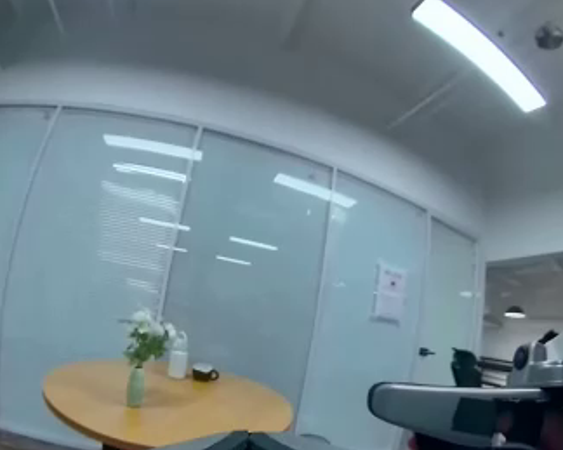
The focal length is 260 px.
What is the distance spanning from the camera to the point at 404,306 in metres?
2.143

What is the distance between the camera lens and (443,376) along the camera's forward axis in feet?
7.094

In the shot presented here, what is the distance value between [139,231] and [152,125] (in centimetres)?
79.6

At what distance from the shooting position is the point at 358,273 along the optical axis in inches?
80.45

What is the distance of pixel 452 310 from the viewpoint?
2.392 metres

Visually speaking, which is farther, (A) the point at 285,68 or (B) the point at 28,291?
(A) the point at 285,68

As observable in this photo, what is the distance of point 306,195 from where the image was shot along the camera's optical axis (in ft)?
6.745

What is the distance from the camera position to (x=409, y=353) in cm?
205.4

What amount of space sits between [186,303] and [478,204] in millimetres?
3445

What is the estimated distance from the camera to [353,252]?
2074 mm

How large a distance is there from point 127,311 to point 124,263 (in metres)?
0.308

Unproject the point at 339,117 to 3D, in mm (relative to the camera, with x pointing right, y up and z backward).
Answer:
(522, 972, -2419)

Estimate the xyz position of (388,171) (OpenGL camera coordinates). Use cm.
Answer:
(97.6, 51.9, -247.0)

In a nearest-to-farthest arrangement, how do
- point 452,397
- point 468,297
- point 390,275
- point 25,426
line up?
point 452,397
point 25,426
point 390,275
point 468,297

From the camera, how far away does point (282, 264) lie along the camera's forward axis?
182.1cm

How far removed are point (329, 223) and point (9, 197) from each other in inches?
90.66

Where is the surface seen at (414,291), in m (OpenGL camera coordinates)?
(1.205, -0.534, -2.232)

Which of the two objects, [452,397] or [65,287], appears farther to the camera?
[65,287]

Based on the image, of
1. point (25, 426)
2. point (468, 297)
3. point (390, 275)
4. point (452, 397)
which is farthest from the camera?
point (468, 297)

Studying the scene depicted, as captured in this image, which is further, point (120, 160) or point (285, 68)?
point (285, 68)

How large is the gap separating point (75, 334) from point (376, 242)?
2.312 m

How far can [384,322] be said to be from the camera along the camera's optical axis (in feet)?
6.650

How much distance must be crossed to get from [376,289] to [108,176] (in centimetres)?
214.5
